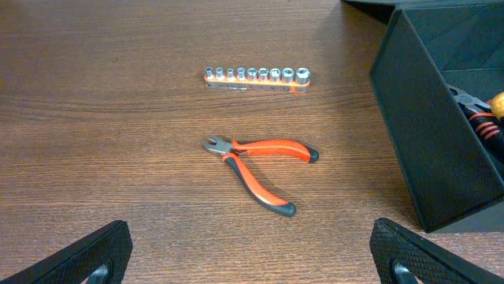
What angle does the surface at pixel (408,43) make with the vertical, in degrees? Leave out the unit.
1
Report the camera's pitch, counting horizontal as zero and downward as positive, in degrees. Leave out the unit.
57
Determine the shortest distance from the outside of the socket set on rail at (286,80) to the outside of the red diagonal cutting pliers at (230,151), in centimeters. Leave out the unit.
7.1
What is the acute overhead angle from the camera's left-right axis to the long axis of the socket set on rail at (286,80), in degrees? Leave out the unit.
7
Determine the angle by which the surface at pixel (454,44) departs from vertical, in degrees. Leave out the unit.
4
